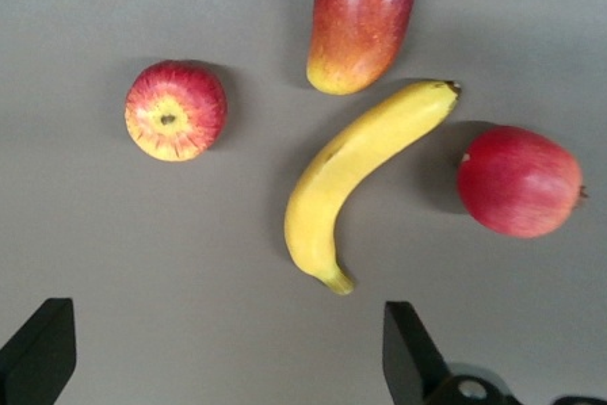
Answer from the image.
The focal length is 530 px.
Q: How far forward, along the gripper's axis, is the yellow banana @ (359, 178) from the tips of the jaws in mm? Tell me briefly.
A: Looks like 225 millimetres.
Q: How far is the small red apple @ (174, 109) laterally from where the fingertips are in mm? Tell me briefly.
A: Should be 50 millimetres to the left.
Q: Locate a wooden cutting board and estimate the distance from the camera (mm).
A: I can't see the wooden cutting board here.
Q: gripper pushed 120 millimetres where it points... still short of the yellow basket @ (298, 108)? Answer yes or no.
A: I don't see a yellow basket.
